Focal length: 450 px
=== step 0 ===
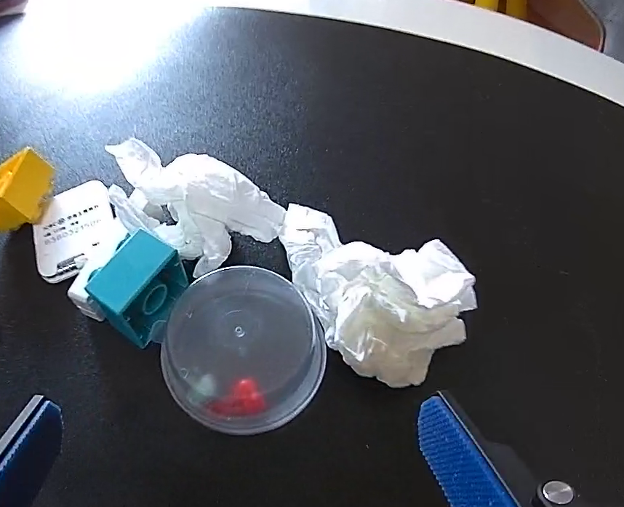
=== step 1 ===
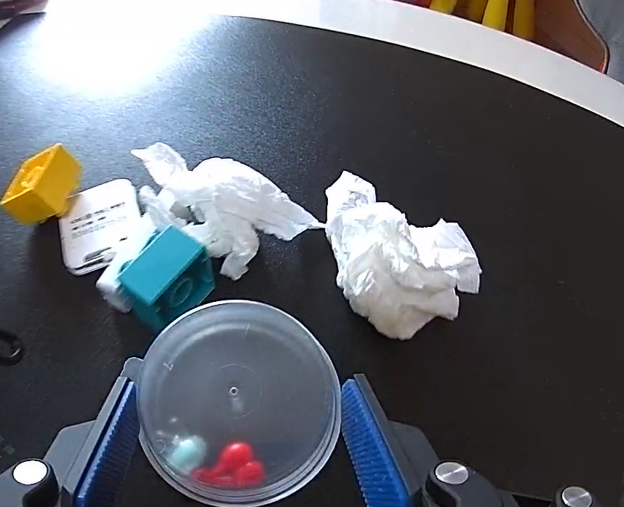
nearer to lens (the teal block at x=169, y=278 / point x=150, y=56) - The teal block at x=169, y=278.
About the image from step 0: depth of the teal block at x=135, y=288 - 14.0 cm.
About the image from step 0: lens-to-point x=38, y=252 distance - 17.2 cm.
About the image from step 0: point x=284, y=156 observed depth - 22.1 cm.
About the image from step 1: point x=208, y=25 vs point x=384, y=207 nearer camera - Point x=384, y=207.
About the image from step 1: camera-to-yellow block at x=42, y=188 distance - 17.8 cm.
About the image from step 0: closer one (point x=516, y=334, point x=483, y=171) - Point x=516, y=334.
